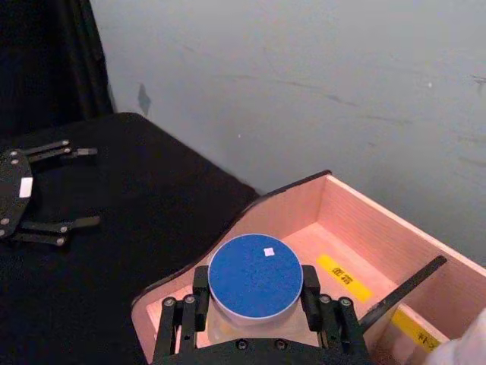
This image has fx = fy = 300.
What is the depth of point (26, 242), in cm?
22.8
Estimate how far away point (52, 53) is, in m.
0.750
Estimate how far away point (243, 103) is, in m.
0.427
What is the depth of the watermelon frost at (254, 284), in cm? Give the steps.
Real size ≈ 4.4 cm
Endpoints: (210, 286), (302, 283)
Apparent size = √((302 − 210)² + (286 − 283)²) = 92 px
Depth = focal length × real size / apparent size = 300 × 4.4 / 92 = 14.3 cm
